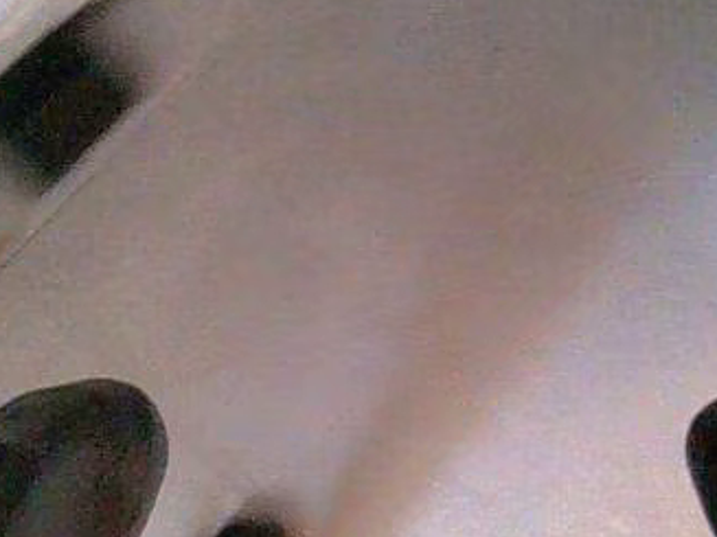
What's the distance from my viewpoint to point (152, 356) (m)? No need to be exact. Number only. 0.65
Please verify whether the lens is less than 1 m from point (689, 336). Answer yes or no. yes
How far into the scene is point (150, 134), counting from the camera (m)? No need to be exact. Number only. 0.68
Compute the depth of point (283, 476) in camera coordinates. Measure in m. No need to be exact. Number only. 0.64
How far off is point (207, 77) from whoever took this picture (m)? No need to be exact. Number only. 0.68
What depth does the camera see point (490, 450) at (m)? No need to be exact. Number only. 0.65
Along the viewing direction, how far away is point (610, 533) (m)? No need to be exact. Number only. 0.64
